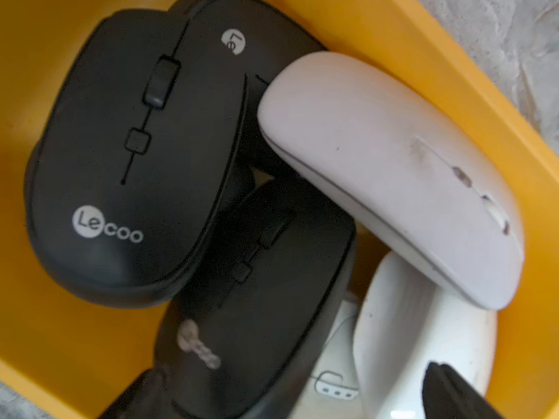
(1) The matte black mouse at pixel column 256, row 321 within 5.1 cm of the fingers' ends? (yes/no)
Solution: yes
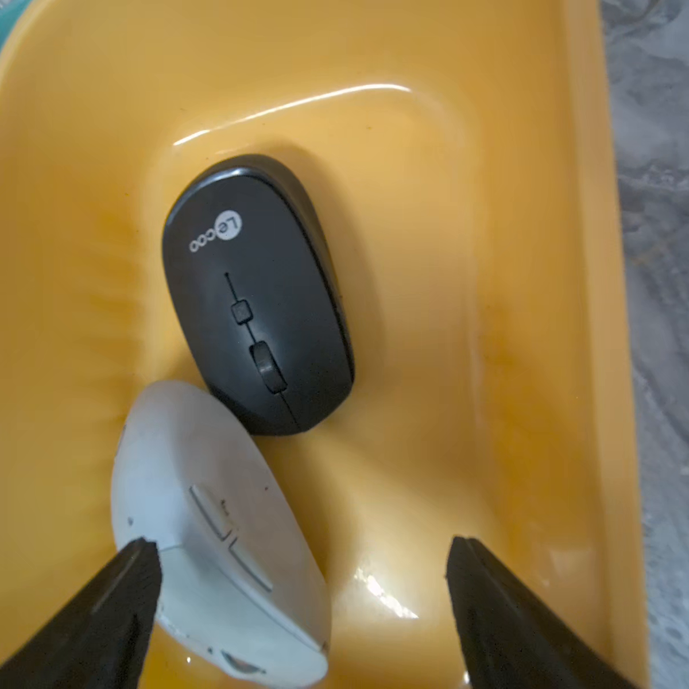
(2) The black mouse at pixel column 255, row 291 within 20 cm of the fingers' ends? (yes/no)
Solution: yes
